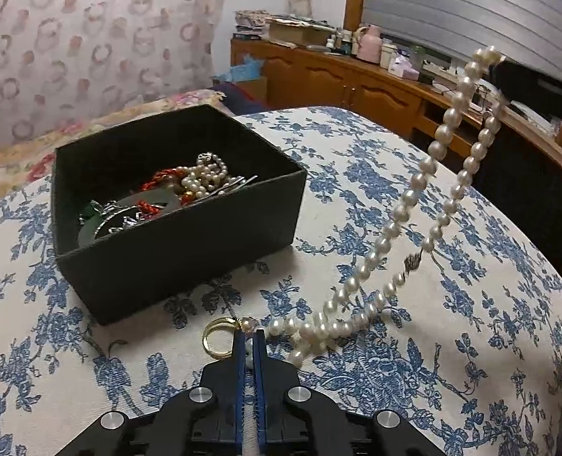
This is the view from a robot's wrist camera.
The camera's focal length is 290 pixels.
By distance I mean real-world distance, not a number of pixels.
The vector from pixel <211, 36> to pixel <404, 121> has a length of 1.492 m.
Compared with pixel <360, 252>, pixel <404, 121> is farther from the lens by 0.996 m.
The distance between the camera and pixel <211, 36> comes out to 1.713 m.
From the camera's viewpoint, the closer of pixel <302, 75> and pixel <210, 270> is pixel <210, 270>.
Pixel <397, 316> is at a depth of 0.156 m.
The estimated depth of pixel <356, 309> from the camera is 0.156 m.
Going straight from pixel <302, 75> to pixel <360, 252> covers 1.646 m.
